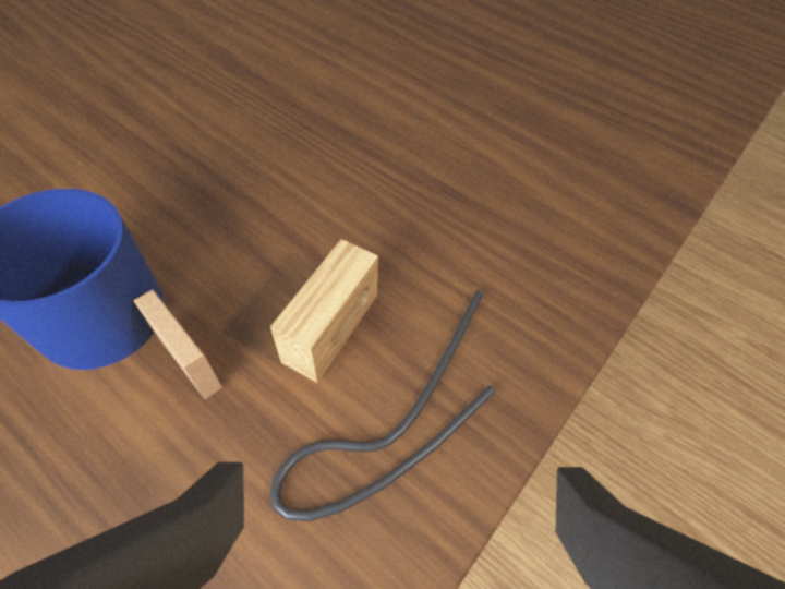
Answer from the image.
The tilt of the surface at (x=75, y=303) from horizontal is 90°.
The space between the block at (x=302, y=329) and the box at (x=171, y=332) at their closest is 1.6 inches.
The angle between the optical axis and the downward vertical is 34°.
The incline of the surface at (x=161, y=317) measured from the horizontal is 0°.
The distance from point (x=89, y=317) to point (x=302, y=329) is 4.9 inches.
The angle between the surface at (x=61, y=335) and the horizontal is 89°.
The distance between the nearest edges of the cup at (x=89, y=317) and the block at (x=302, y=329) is 3.6 inches.
